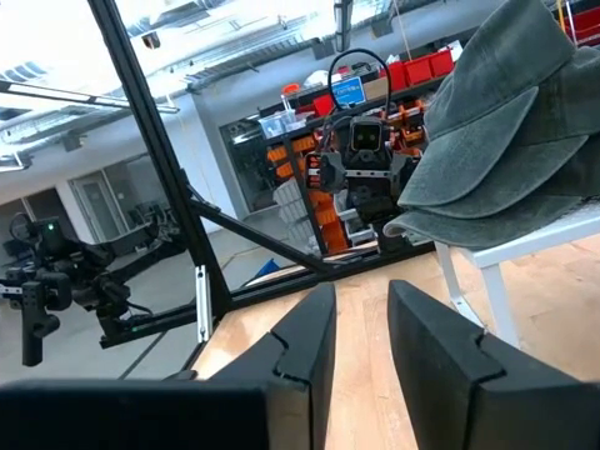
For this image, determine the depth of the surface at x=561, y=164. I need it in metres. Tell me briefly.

The distance from the camera to the surface at x=561, y=164 is 0.317 metres.

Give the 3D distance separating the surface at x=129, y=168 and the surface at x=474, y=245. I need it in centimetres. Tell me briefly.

Taking depth into account, the surface at x=129, y=168 and the surface at x=474, y=245 are 544.7 centimetres apart.

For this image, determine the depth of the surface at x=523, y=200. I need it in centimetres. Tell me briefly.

From the viewpoint of this photo, the surface at x=523, y=200 is 33.1 centimetres away.

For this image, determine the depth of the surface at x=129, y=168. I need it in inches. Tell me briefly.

In camera coordinates, the surface at x=129, y=168 has a depth of 205.0 inches.

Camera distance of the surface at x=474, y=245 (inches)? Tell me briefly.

Measured from the camera, the surface at x=474, y=245 is 12.6 inches away.

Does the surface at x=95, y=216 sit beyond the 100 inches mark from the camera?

Yes.

